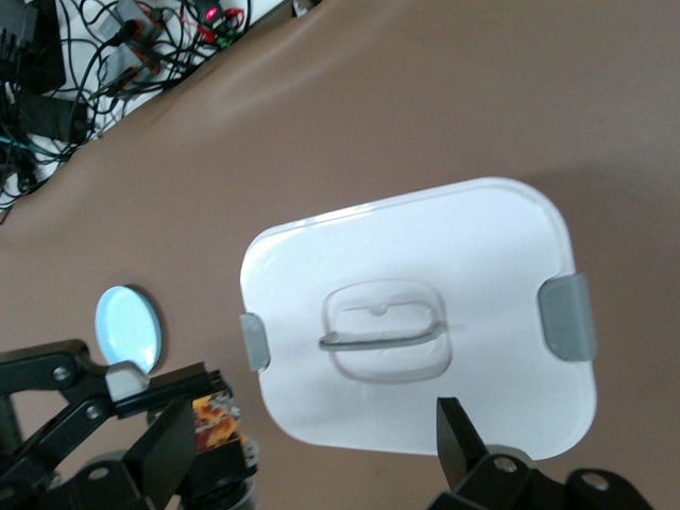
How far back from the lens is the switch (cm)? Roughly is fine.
About 24 cm
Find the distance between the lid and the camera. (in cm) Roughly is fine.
About 36 cm
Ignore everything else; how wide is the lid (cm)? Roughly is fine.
About 21 cm
